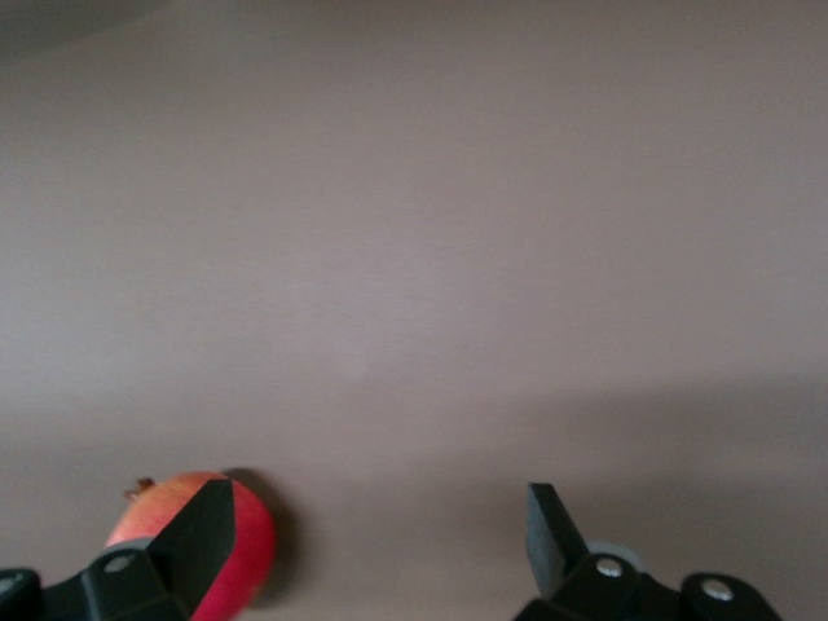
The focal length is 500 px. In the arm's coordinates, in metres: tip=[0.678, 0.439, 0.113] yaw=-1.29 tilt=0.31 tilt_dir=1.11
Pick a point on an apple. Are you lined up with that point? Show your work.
Apple: at (255, 553)
Where the gripper would land: (444, 440)
Offset right in the image ≈ -0.095 m
Offset up in the image ≈ -0.054 m
Image right, in the arm's axes = (cos(yaw), sin(yaw)) = (cos(-1.29), sin(-1.29)) = (0.277, -0.961)
Image up, in the arm's axes = (-sin(yaw), cos(yaw)) = (0.961, 0.277)
Move = offset right · image right + offset up · image up = -0.095 · (0.277, -0.961) + (-0.054) · (0.961, 0.277) = (-0.078, 0.076) m
New position = tip + move = (0.678, 0.439) + (-0.078, 0.076) = (0.600, 0.515) m
Distance to move = √((-0.078)² + 0.076²) = 0.109 m
Lined up (within 0.02 m)? 0.109 ≥ 0.02, so no
